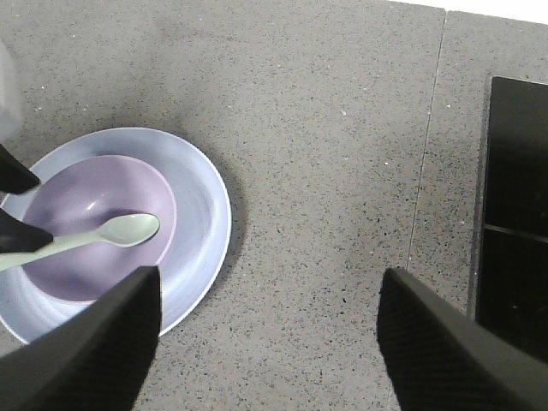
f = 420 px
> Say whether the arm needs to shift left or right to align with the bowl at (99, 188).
For the bowl at (99, 188), it's left.
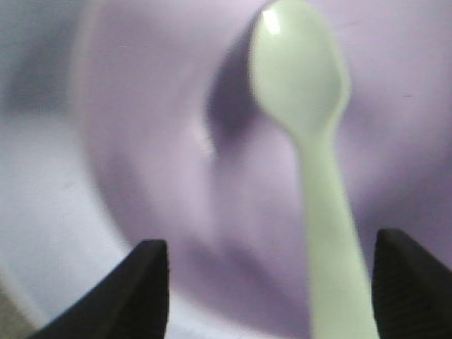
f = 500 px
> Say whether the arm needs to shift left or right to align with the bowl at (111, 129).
For the bowl at (111, 129), it's left.
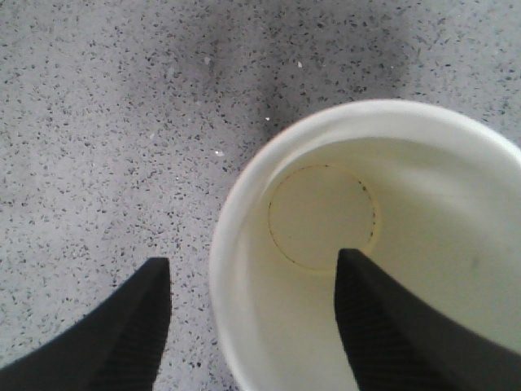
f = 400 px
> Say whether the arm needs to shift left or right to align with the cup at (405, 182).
For the cup at (405, 182), it's right.
